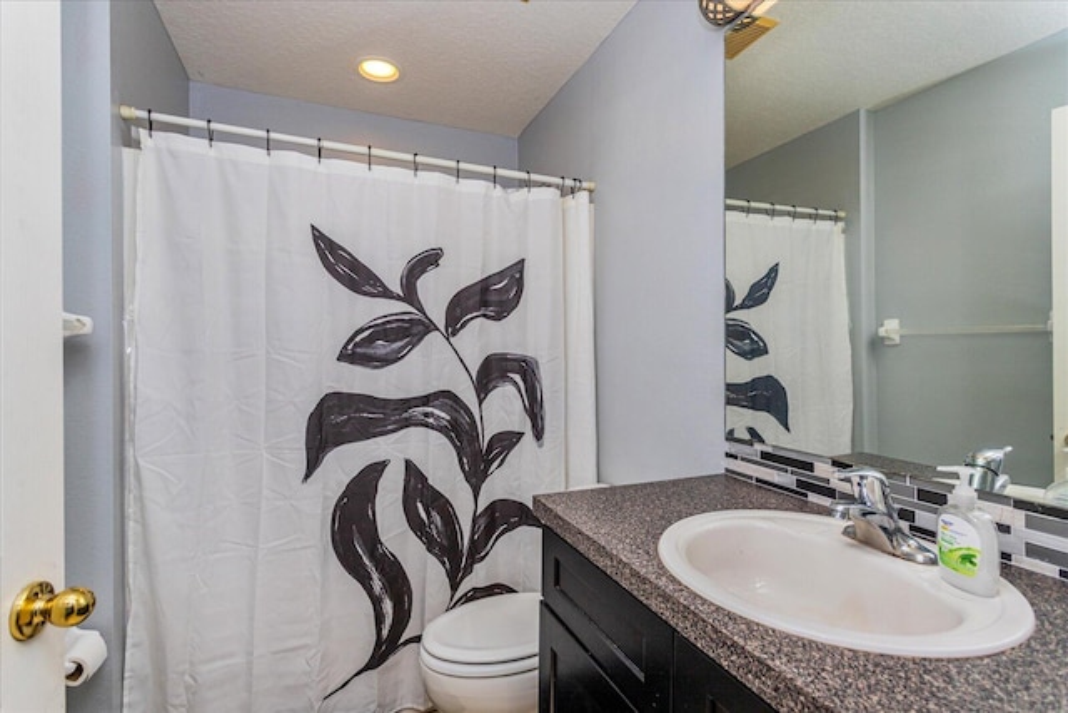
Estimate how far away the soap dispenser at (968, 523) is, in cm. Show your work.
Edge pixels: (964, 465), (969, 594)
Actual size ≈ 18.3 cm
Size in pixels = √((969 - 964)² + (594 - 465)²) = 129 px
Focal length ≈ 500 px
Depth = focal length · actual size / size in pixels = 500 · 18.3 / 129 = 70.9 cm
